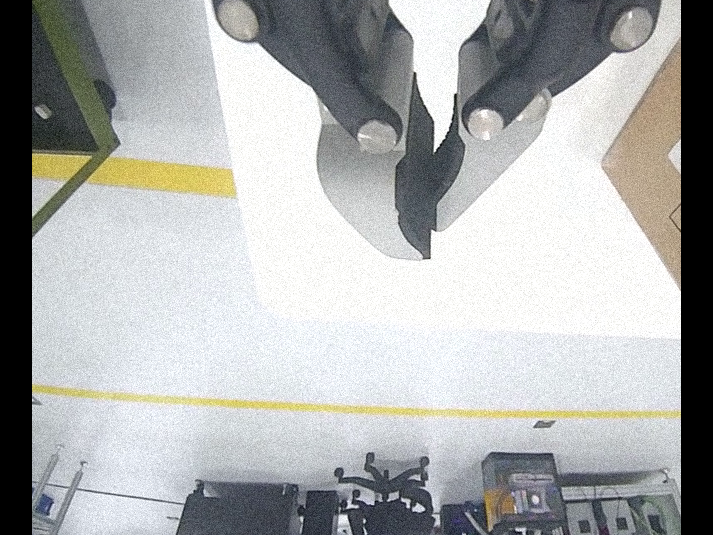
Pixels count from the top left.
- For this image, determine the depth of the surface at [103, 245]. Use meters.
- The camera sees the surface at [103, 245] at a depth of 1.41 m.
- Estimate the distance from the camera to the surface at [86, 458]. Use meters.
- The camera sees the surface at [86, 458] at a depth of 3.08 m.
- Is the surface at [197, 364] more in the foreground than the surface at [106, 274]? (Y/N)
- N
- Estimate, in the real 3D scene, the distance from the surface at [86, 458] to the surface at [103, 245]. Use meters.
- The estimated distance from the surface at [103, 245] to the surface at [86, 458] is 2.41 m.
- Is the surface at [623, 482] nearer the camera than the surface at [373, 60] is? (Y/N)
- N
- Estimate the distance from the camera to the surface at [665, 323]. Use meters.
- The depth of the surface at [665, 323] is 0.51 m.
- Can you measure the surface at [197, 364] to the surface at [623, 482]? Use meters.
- A straight line from the surface at [197, 364] to the surface at [623, 482] would be 3.48 m long.
